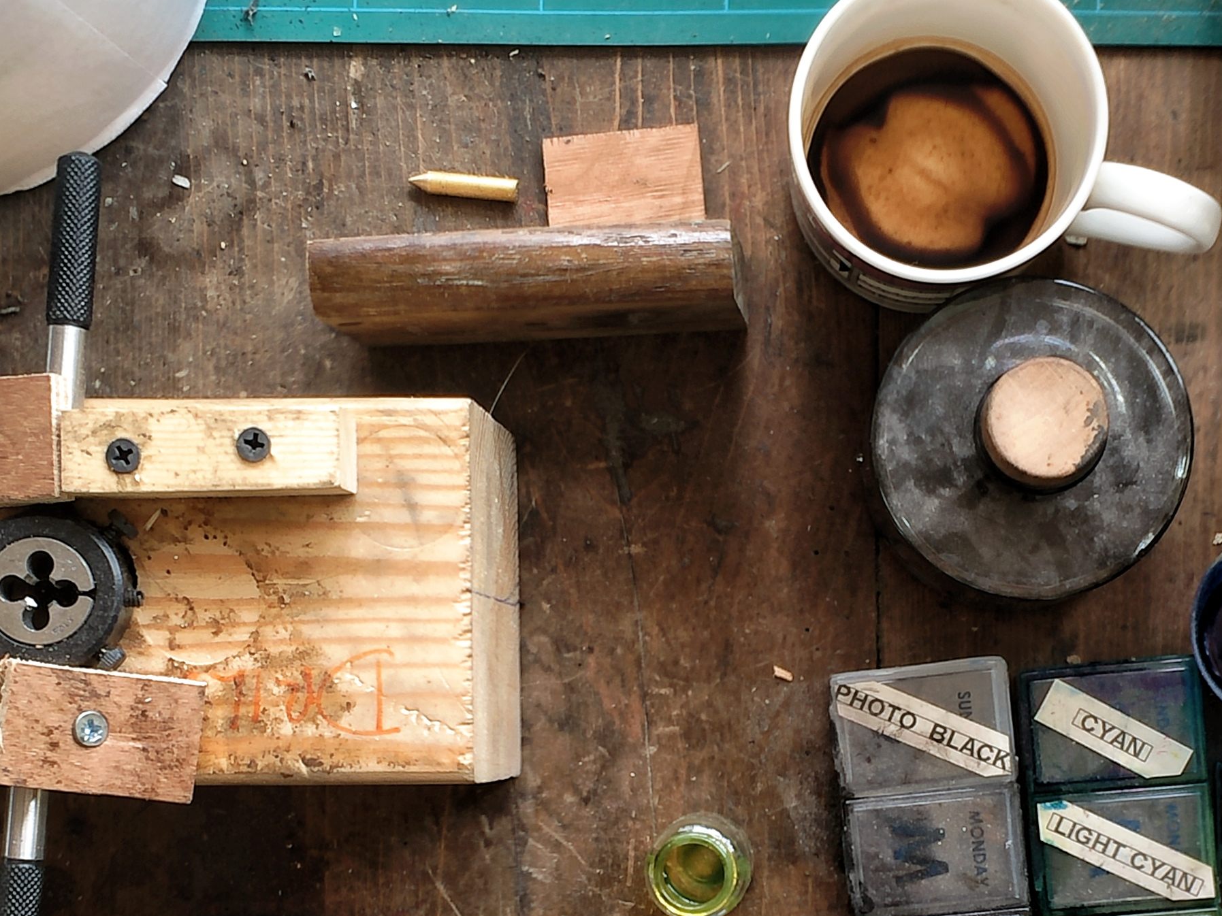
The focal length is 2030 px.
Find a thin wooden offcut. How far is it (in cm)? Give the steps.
Location: (529, 284)
Opposite edges: (308, 288), (738, 280)
Size in pixels = √((738 − 308)² + (288 − 280)²) = 430 px
True size ≈ 11.2 cm
Distance from the camera = focal length × true size ÷ size in pixels = 2030 × 11.2 ÷ 430 = 52.9 cm
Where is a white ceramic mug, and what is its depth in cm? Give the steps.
Location: (1039, 83)
Opposite edges: (818, 24), (1211, 246)
Size in pixels = √((1211 − 818)² + (246 − 24)²) = 451 px
True size ≈ 11.2 cm
Distance from the camera = focal length × true size ÷ size in pixels = 2030 × 11.2 ÷ 451 = 50.4 cm
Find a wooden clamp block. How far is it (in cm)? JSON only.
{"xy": [90, 437], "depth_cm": 48.5}
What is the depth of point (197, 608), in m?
0.505
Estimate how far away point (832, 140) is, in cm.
53.3
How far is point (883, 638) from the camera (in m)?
0.575
